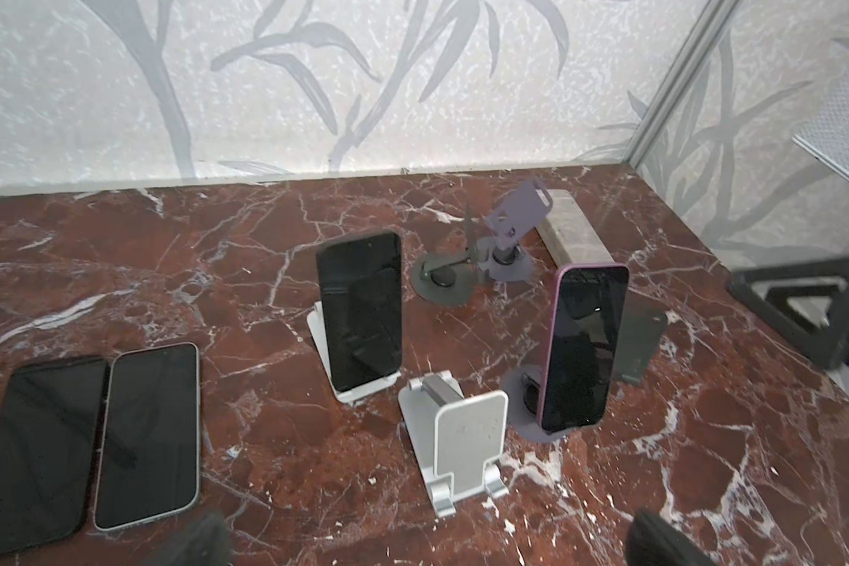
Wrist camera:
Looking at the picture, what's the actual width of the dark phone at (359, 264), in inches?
2.8 inches
